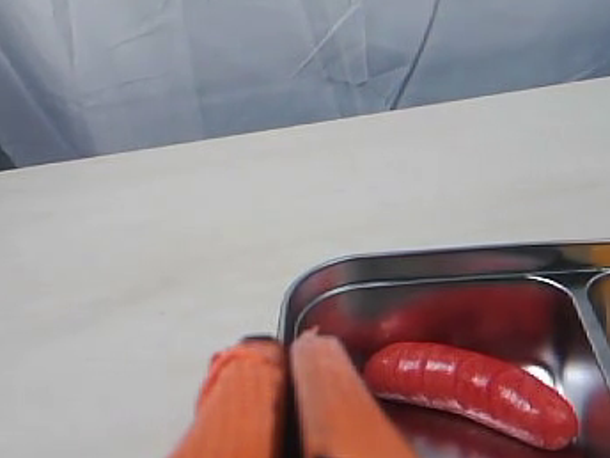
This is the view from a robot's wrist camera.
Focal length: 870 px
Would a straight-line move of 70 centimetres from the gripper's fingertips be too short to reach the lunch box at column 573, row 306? no
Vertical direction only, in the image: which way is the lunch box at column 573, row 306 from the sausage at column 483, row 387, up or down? up
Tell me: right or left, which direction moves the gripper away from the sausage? left
